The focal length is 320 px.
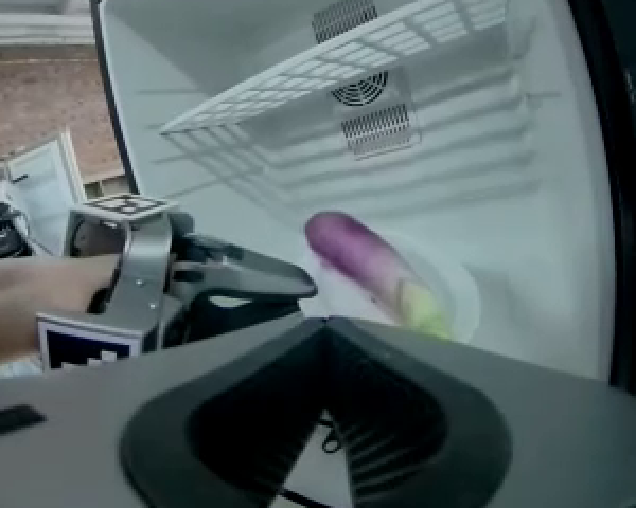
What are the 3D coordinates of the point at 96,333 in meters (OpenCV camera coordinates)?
(-0.108, 0.044, 0.146)

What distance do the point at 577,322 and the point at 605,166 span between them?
127 mm

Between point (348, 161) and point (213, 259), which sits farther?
point (348, 161)

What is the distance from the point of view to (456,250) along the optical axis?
0.380m

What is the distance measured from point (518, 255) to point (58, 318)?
0.404 metres

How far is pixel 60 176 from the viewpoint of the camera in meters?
1.442

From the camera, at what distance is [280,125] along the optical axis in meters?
0.429

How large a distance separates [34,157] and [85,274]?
1.912m

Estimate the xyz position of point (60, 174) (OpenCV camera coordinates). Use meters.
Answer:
(-1.397, -0.350, 1.440)

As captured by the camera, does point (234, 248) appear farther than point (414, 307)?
Yes

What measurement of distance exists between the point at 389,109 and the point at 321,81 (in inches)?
3.89

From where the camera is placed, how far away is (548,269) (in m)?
0.283

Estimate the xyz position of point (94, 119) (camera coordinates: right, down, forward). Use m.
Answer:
(-2.032, -1.091, 2.369)

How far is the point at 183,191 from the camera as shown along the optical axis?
35.2 cm

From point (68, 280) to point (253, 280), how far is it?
0.401 feet

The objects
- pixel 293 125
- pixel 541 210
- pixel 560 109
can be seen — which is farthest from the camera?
pixel 293 125

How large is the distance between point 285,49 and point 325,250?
298mm

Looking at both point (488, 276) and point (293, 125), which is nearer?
point (488, 276)

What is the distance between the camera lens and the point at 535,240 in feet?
1.052

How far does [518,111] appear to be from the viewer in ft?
0.906

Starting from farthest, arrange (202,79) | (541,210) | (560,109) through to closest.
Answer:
1. (202,79)
2. (541,210)
3. (560,109)

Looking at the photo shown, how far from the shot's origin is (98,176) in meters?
2.448

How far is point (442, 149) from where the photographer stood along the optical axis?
340 mm
